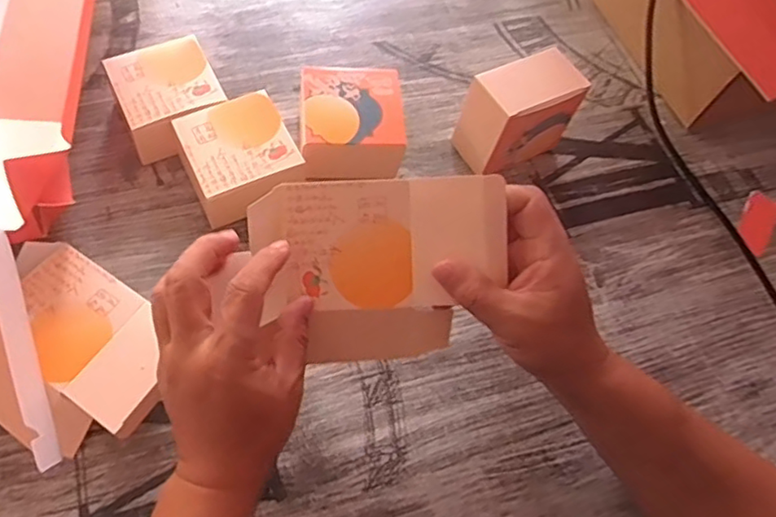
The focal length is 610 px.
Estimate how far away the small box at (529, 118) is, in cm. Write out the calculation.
Endpoints: (451, 141), (590, 82)
Real span: about 13.5 cm
Span in pixels = sqrt((590 - 451)^2 + (141 - 82)^2) = 151 px
Depth = focal length * real span / span in pixels = 610 * 13.5 / 151 = 54.5 cm
